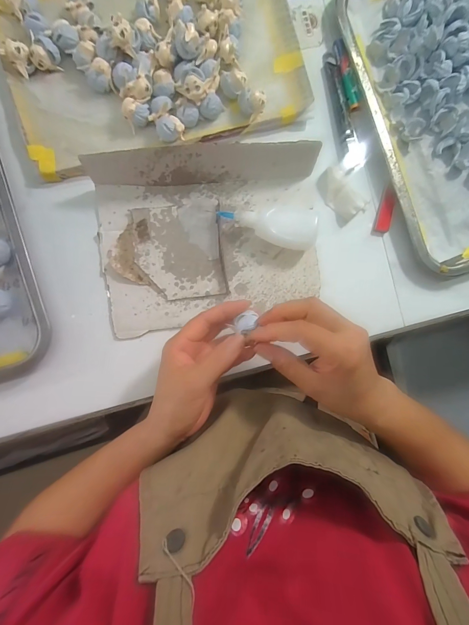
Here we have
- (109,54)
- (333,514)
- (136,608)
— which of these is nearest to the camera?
(136,608)

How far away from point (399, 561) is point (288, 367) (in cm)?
14.0

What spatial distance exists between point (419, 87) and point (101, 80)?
1.128 feet

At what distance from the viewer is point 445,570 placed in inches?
7.15

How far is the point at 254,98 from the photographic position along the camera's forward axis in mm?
316

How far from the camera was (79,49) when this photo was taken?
308 mm

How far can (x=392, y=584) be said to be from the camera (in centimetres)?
17.9

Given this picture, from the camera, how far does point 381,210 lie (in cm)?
34.7

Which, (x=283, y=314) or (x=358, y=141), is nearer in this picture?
(x=283, y=314)

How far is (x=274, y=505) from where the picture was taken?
22.6 cm

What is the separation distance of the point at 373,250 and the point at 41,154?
0.377 m

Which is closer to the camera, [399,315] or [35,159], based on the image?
[35,159]

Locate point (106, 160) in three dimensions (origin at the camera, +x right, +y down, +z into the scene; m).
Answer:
(-0.122, -0.145, 0.285)

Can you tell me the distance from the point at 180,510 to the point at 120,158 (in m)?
0.302

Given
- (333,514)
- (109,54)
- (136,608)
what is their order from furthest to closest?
(109,54) > (333,514) > (136,608)

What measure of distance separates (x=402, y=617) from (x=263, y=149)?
14.20 inches

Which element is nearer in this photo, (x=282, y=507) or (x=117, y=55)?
(x=282, y=507)

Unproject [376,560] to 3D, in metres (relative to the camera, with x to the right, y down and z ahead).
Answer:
(0.090, 0.158, 0.191)

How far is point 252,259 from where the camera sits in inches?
13.28

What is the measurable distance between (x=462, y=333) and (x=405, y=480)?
0.614 m

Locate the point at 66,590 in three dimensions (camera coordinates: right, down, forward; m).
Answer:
(-0.109, 0.181, 0.196)

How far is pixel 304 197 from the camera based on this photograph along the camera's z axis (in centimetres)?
34.2

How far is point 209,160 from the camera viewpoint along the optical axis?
29.9cm
